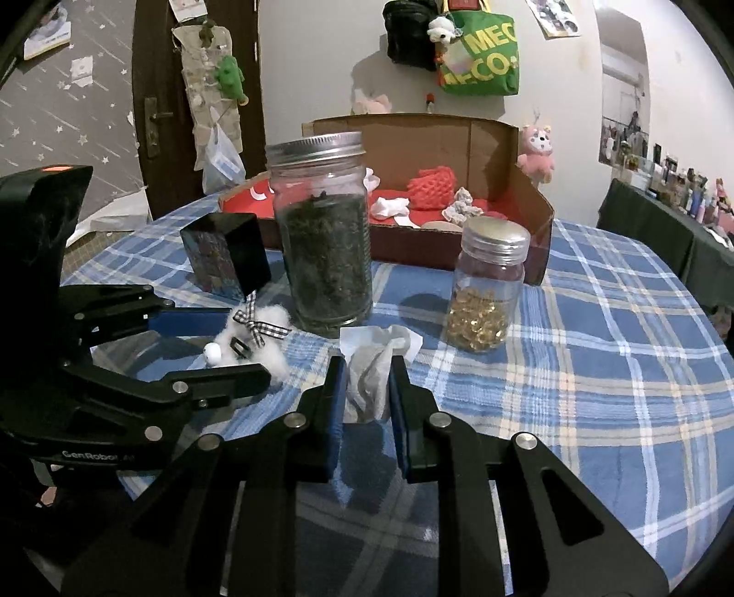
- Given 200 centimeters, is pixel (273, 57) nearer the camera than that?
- Yes.
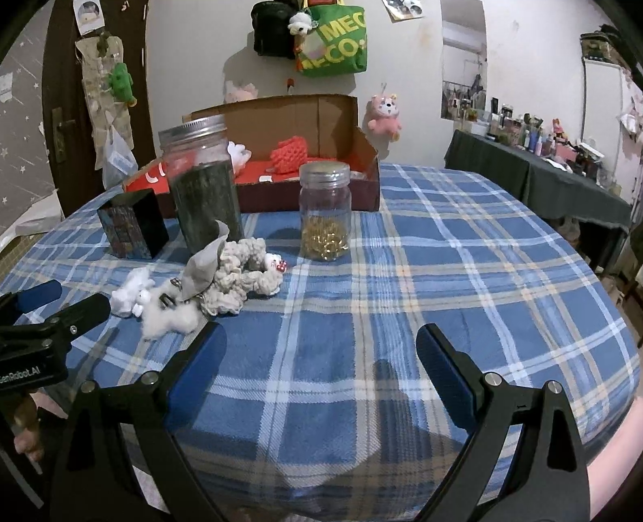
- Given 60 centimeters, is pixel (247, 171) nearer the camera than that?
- Yes.
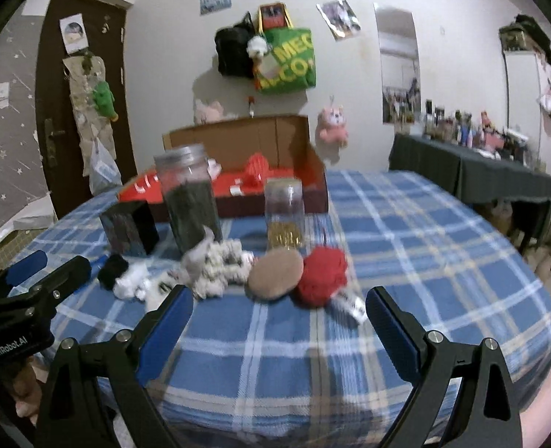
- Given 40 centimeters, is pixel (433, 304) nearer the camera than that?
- Yes.
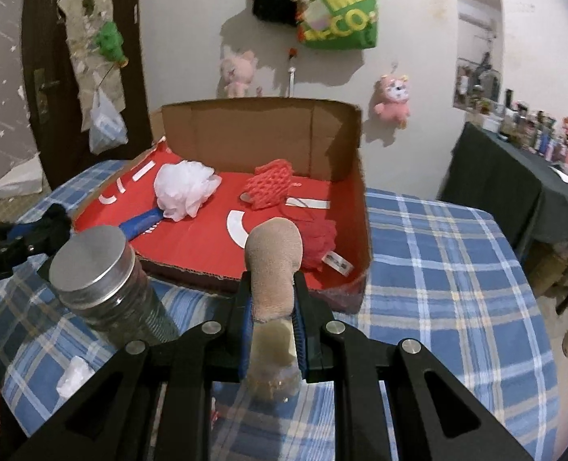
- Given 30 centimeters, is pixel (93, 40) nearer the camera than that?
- No.
